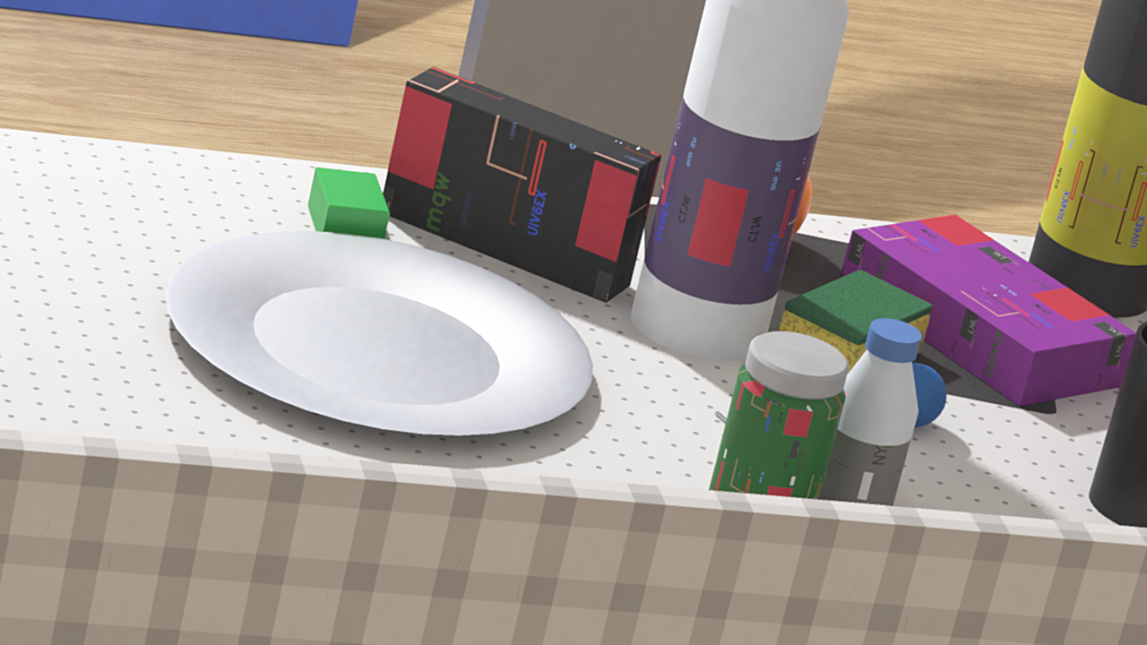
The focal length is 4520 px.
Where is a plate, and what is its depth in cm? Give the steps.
Location: (379, 332)
Edges: (167, 289), (592, 377)
Span in pixels = sqrt((592 - 167)^2 + (377 - 289)^2) = 434 px
Physical span ≈ 26.5 cm
Depth = focal length * physical span / span in pixels = 4520 * 26.5 / 434 = 276.0 cm
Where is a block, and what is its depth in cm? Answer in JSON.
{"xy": [348, 202], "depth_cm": 288.7}
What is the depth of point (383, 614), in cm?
233.8
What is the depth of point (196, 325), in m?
2.72
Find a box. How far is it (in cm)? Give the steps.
Location: (996, 310)
Edges: (863, 228), (1108, 389)
Span in pixels = sqrt((1108 - 863)^2 + (389 - 228)^2) = 293 px
Physical span ≈ 19.6 cm
Depth = focal length * physical span / span in pixels = 4520 * 19.6 / 293 = 302.4 cm
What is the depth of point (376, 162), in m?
4.81
